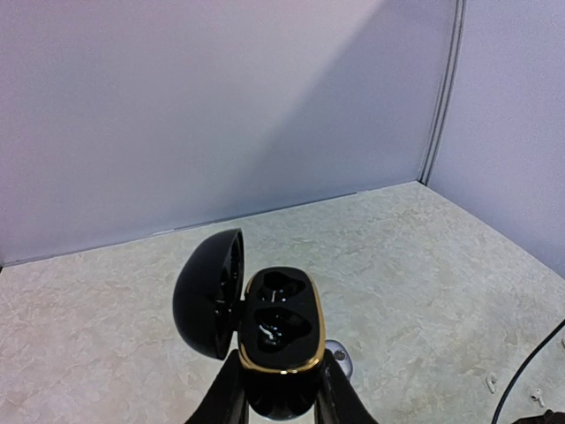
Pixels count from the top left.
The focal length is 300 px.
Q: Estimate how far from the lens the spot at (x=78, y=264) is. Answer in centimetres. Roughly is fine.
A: 45 cm
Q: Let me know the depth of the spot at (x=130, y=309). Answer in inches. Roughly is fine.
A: 15 in
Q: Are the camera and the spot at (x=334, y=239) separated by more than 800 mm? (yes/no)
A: no
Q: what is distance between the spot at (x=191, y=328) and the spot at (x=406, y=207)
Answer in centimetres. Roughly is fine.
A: 75 cm
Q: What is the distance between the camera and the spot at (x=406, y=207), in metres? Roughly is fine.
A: 0.73 m
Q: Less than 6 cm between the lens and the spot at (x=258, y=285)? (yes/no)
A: no
